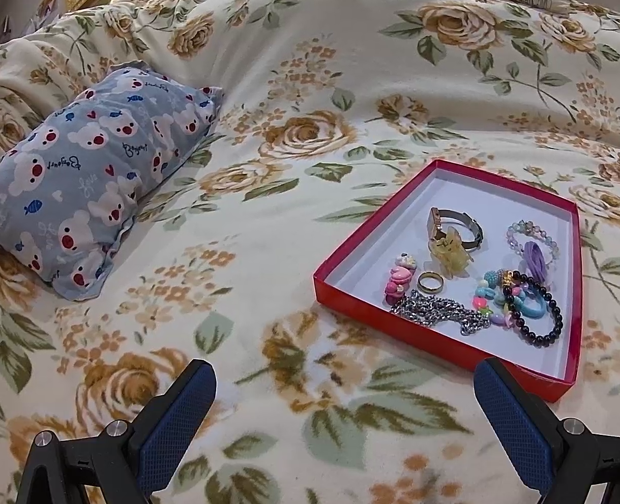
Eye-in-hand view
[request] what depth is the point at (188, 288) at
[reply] 342 mm
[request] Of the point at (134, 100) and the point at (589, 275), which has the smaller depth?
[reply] the point at (589, 275)
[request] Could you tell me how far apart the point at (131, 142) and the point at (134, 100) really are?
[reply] 103 mm
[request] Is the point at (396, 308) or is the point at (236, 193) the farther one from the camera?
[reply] the point at (236, 193)
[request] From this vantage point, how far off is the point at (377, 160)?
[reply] 503 mm
